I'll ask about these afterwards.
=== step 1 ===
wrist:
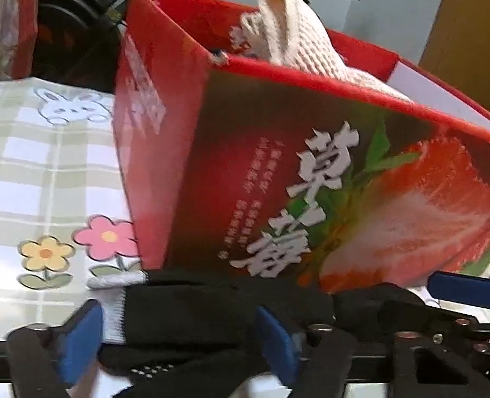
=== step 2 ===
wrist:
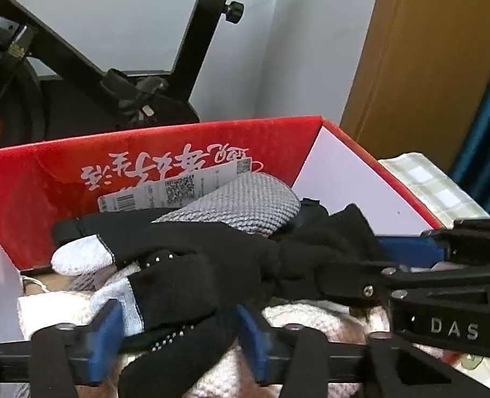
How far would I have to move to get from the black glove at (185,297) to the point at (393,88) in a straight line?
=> 25.9 inches.
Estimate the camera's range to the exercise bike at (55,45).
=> 31.0 inches.
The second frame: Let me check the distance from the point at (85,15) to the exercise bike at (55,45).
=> 10.5 inches.
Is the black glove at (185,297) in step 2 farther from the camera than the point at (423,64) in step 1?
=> No.
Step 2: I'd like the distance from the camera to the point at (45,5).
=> 36.8 inches.
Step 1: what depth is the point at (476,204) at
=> 9.4 inches.
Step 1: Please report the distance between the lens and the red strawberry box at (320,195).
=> 7.1 inches.
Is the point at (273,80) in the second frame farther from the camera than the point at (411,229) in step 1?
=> Yes.
